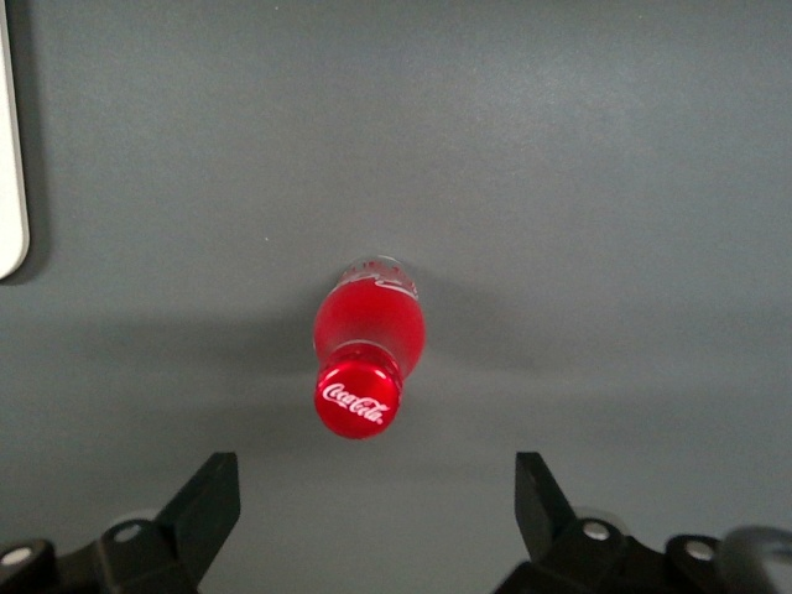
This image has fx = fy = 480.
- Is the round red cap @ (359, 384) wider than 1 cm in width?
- yes
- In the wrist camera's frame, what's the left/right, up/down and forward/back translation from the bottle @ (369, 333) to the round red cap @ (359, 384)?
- left: 0.1 cm, down: 1.3 cm, back: 3.2 cm
